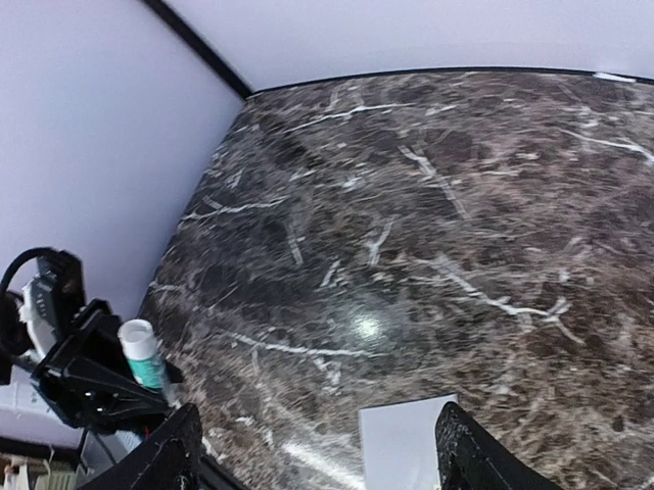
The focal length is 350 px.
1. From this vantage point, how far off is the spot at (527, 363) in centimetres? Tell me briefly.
Roughly 29.8cm.
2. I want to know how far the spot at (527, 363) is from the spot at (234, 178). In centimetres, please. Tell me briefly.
About 59.9cm apart.
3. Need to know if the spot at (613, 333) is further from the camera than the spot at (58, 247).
No.
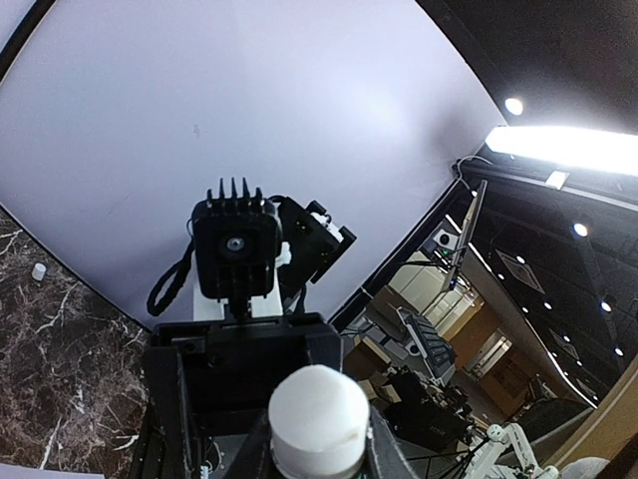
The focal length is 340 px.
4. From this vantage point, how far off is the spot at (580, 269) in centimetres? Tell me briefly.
Roughly 334.0cm.
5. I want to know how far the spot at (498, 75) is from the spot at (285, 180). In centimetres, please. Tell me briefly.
About 231.2cm apart.
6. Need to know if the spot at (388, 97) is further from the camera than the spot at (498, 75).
No.
